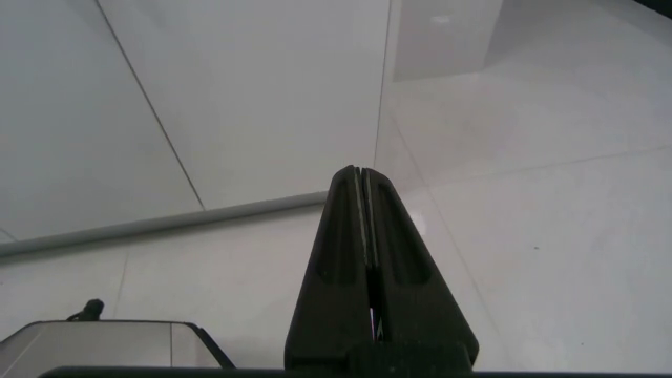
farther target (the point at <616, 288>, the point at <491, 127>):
point at <491, 127>
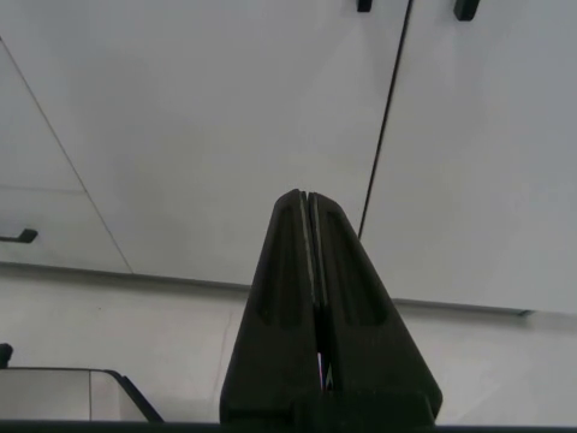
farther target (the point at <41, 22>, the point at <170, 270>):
point at <170, 270>
